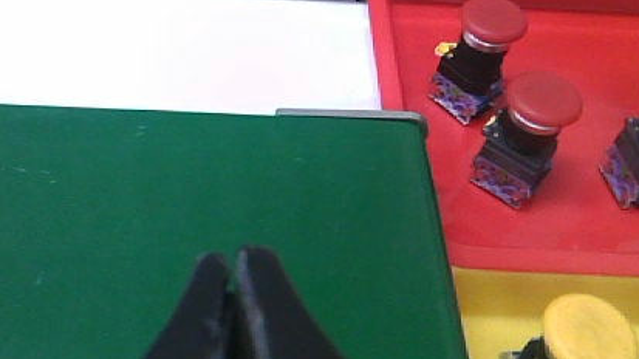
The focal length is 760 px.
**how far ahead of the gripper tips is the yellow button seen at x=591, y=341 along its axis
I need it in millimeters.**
156 mm along the approach axis.

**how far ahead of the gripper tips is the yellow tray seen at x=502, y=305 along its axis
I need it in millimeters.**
231 mm along the approach axis.

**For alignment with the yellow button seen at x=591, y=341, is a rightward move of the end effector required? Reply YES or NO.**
YES

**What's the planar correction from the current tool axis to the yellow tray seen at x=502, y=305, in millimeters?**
Shift 133 mm right and 162 mm down.

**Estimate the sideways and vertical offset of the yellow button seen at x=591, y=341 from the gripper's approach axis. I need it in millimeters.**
You'd move 139 mm right and 125 mm down.

